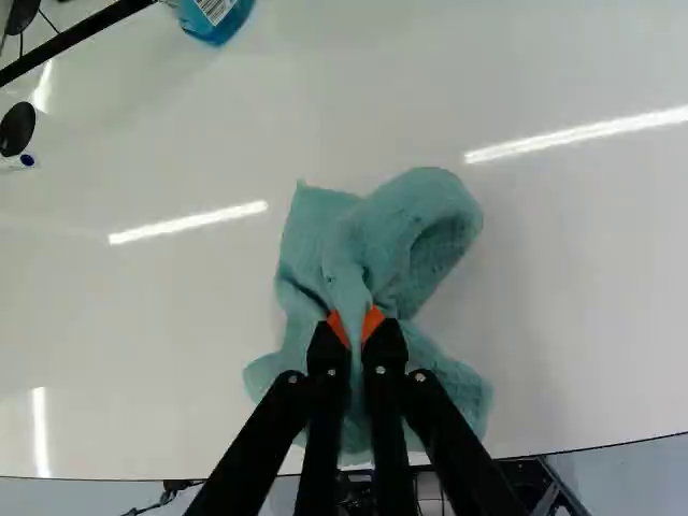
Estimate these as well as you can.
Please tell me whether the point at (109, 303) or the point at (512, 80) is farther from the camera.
The point at (109, 303) is farther.
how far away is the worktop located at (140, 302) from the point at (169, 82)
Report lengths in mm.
I get 274mm.
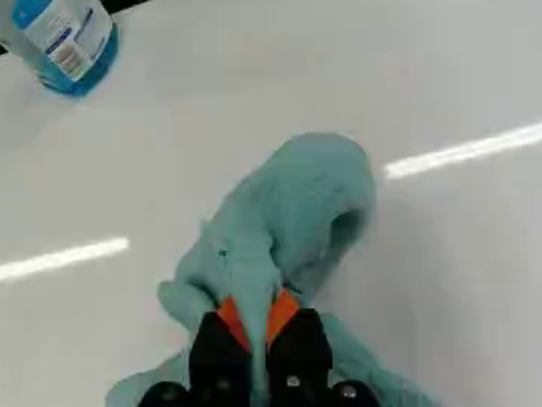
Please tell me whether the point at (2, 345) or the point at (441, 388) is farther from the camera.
The point at (2, 345) is farther.
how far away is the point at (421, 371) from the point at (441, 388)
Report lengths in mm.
I get 18mm.
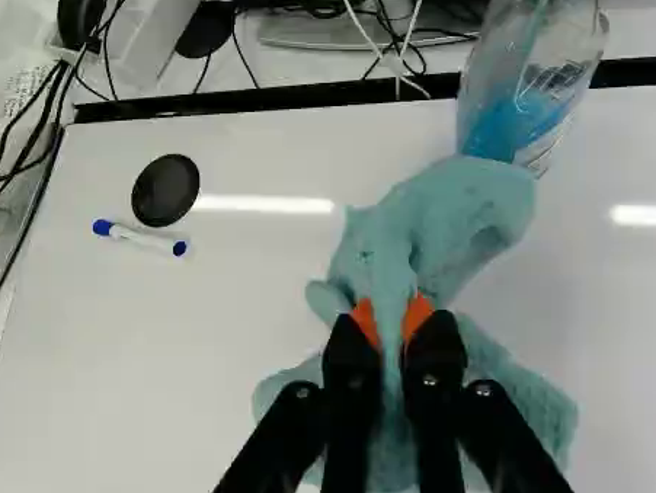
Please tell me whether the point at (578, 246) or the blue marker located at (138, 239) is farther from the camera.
The blue marker located at (138, 239) is farther.
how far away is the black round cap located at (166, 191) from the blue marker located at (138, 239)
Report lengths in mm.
I get 61mm.
